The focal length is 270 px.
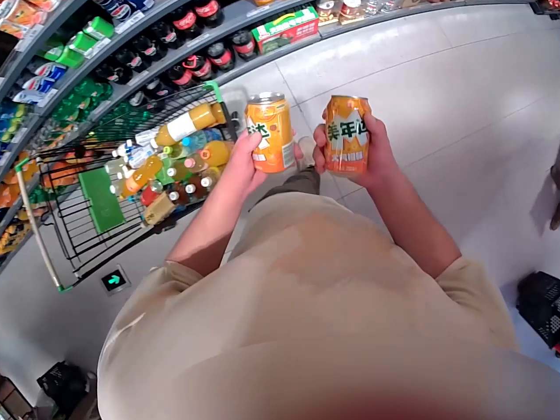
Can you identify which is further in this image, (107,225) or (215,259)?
(107,225)

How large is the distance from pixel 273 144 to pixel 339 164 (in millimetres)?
97

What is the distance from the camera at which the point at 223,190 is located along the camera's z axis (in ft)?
1.337

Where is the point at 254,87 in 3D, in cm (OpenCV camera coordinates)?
(-15.7, -72.5, 147.6)

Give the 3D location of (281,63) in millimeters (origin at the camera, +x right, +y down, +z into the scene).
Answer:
(-1, -882, 1460)

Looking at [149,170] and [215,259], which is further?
[149,170]

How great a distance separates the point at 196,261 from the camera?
0.433m

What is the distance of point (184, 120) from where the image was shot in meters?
0.844

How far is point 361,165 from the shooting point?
1.218 ft

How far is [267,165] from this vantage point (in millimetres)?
391

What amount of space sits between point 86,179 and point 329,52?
1.507 m

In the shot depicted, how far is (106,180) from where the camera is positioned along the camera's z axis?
3.198 feet

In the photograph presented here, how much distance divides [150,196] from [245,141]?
815mm

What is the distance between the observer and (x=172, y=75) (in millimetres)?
1125

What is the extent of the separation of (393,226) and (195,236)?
1.056 feet

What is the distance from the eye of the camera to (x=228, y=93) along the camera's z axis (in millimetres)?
1481

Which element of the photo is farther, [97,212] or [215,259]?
[97,212]

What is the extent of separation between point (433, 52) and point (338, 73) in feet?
2.561

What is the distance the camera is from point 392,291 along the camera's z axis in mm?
268

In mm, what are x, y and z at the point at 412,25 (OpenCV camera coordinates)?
(888, -1274, 1357)

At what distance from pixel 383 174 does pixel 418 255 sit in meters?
0.141
